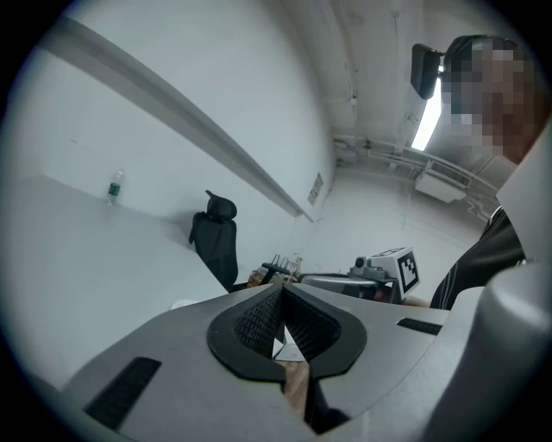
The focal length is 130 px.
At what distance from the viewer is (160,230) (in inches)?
22.21

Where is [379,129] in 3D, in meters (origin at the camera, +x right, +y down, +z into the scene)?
(1.652, -1.509, 1.554)

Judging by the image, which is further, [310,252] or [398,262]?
[310,252]

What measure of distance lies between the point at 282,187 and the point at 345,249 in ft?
6.123

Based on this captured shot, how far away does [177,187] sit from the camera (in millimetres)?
749

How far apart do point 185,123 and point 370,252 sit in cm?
311.2

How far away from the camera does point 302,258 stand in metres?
2.526

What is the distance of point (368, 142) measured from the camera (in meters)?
1.687

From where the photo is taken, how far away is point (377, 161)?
2316 mm

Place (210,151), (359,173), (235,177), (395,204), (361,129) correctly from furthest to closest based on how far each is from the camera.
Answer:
(359,173)
(395,204)
(361,129)
(235,177)
(210,151)

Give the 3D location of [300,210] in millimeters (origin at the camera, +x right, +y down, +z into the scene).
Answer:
(366, -182, 2195)

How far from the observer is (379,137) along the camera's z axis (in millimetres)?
1706

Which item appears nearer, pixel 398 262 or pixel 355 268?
pixel 398 262

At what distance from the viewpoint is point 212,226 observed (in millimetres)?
769

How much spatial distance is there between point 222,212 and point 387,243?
9.224 ft

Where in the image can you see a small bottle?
(113,186)

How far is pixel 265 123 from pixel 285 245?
1904 millimetres

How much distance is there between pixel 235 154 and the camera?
39.80 inches
